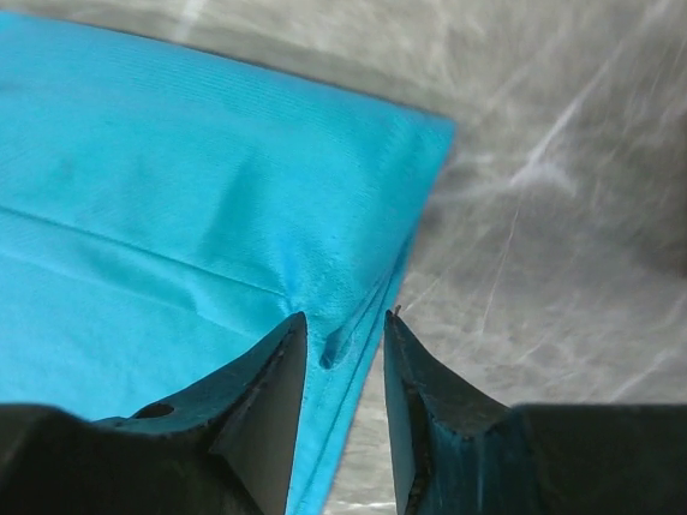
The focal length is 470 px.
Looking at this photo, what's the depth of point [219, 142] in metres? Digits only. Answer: 0.161
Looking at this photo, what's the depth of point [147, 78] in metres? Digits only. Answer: 0.152
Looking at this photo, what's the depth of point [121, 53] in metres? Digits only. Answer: 0.151
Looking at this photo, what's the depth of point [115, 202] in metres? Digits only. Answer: 0.177
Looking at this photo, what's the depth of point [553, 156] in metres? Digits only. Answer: 0.160
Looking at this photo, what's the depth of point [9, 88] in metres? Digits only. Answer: 0.161
